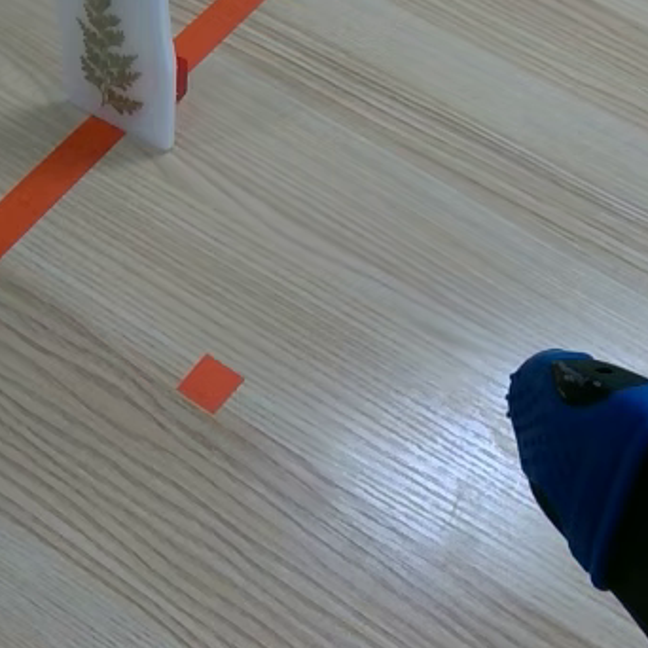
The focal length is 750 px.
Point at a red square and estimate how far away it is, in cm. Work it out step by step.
Position in the image: (209, 383)
Edge pixels: (197, 402), (224, 366)
Span in pixels = sqrt((224 - 197)^2 + (402 - 366)^2) = 45 px
Actual span: about 1.9 cm
Depth = focal length * actual span / span in pixels = 750 * 1.9 / 45 = 31.7 cm
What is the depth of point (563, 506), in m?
0.100
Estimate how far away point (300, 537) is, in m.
0.281
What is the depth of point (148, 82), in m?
0.308
